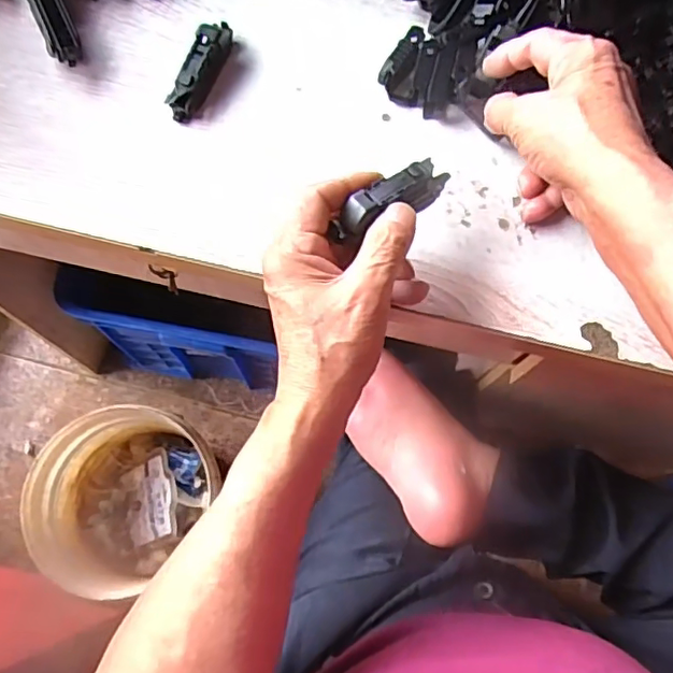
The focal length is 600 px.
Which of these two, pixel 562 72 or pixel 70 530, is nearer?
pixel 562 72

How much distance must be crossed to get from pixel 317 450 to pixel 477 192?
0.696 feet

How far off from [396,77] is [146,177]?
0.609 feet

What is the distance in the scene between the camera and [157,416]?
885 millimetres

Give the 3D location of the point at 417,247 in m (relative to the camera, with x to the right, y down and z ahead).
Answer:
(0.053, -0.058, 0.397)

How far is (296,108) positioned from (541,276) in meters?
0.21

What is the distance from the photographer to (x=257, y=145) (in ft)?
1.38

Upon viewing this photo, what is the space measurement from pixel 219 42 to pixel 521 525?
43.8 cm

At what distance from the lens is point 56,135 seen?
1.350ft

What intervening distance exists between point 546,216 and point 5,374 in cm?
105.4

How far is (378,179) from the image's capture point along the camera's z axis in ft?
1.14

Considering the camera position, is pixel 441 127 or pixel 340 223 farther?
pixel 441 127

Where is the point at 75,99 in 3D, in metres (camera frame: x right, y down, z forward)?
(-0.181, -0.165, 0.419)

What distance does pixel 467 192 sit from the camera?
1.351ft

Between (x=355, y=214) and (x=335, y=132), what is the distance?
117mm

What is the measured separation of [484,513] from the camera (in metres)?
0.50

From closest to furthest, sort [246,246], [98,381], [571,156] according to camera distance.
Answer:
1. [571,156]
2. [246,246]
3. [98,381]

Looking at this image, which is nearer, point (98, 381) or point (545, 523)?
point (545, 523)

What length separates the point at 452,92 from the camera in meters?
0.42

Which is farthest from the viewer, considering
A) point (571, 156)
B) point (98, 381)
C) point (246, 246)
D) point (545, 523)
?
point (98, 381)

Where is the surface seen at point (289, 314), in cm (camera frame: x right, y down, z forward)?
(-2.5, -1.2, 31.7)

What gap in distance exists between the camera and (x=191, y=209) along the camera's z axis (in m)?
0.41

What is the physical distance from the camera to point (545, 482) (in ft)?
1.70
